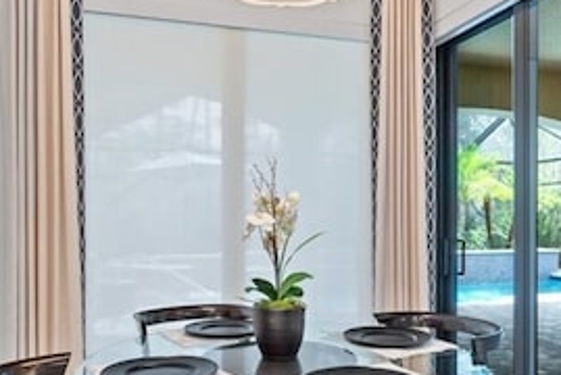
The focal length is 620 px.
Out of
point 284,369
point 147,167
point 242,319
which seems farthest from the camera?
point 147,167

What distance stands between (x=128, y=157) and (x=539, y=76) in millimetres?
2210

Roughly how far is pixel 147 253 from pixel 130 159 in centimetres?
53

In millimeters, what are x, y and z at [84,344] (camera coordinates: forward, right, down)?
(3185, -1014, 825)

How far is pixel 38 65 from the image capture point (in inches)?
123

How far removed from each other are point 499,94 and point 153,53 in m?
1.94

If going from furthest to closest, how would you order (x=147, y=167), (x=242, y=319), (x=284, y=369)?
(x=147, y=167)
(x=242, y=319)
(x=284, y=369)

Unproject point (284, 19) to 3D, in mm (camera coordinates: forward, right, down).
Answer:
(3710, 30, -977)

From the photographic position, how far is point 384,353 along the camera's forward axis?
7.06ft

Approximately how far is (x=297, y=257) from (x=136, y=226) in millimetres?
977

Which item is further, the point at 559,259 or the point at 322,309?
the point at 322,309

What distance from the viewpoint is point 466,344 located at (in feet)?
8.97

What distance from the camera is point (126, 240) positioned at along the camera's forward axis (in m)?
3.45

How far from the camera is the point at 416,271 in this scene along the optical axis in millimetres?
3656

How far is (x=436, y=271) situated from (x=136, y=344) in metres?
2.08

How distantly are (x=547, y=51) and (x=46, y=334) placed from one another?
2.85 meters

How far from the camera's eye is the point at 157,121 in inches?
139

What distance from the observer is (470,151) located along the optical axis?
3.67 metres

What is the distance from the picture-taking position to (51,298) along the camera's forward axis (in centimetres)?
308

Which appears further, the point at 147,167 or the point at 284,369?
the point at 147,167

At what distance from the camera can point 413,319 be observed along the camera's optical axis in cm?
278

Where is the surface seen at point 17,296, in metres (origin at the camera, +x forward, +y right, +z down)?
(3.05, -1.29, 0.55)

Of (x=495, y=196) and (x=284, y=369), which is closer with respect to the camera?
(x=284, y=369)
